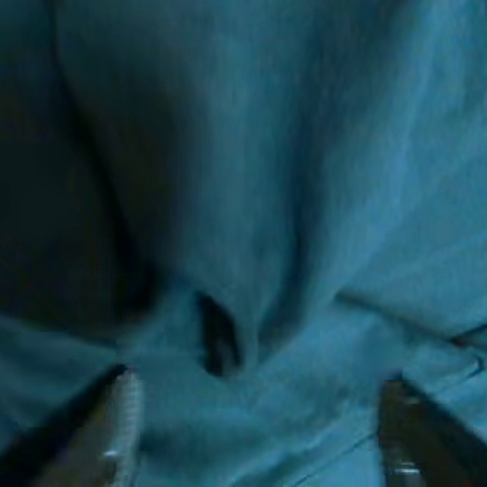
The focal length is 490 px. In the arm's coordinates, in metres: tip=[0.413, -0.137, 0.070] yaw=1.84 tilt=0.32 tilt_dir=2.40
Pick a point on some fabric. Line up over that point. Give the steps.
Fabric: at (277, 174)
Where the gripper would land: (204, 271)
Gap right in the image ≈ 0.024 m
Gap up in the image ≈ 0.030 m
Image right, in the arm's axes = (cos(yaw), sin(yaw)) = (cos(1.84), sin(1.84)) = (-0.266, 0.964)
Image up, in the arm's axes = (-sin(yaw), cos(yaw)) = (-0.964, -0.266)
Move = gap right × image right + gap up × image up = 0.024 × (-0.266, 0.964) + 0.030 × (-0.964, -0.266) = (-0.035, 0.015) m
New position = tip + move = (0.413, -0.137) + (-0.035, 0.015) = (0.378, -0.122) m
Distance to move = √((-0.035)² + 0.015²) = 0.038 m
Lined up before the move (within 0.02 m)? 0.038 ≥ 0.02, so no
